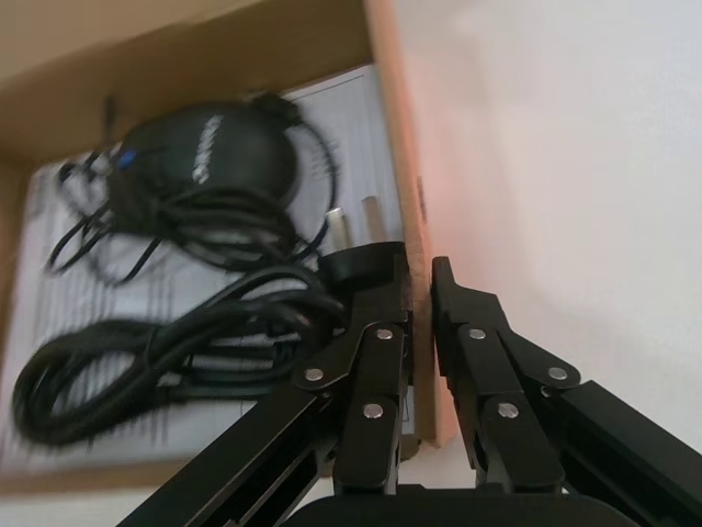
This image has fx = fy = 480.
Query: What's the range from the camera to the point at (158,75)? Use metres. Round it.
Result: 0.23 metres.
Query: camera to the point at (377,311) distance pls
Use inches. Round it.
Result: 5 inches.
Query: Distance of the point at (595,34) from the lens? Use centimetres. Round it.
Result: 18 centimetres.
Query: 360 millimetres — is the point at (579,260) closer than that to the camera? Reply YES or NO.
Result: YES.
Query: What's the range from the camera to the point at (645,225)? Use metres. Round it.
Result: 0.16 metres.
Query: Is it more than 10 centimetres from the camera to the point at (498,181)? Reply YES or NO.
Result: YES.
